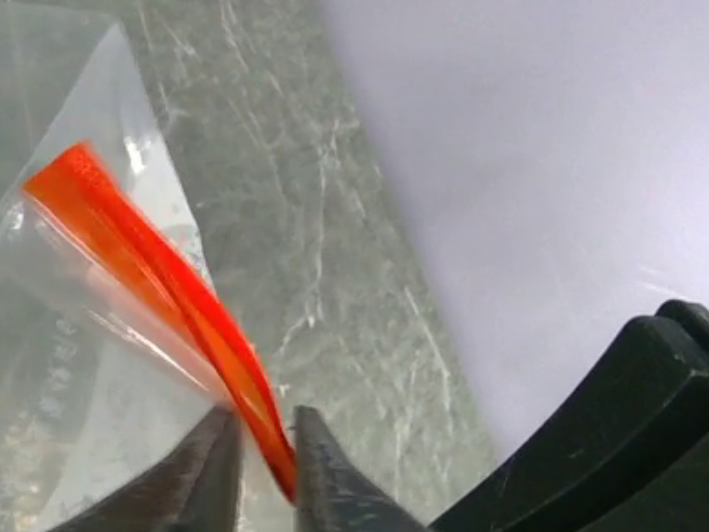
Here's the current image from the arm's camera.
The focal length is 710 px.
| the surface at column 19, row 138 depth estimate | 43.7 cm |
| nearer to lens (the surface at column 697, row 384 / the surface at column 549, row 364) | the surface at column 697, row 384 |
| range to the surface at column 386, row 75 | 78.8 cm |
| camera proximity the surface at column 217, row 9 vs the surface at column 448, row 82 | the surface at column 217, row 9 |
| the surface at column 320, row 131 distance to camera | 69.9 cm |
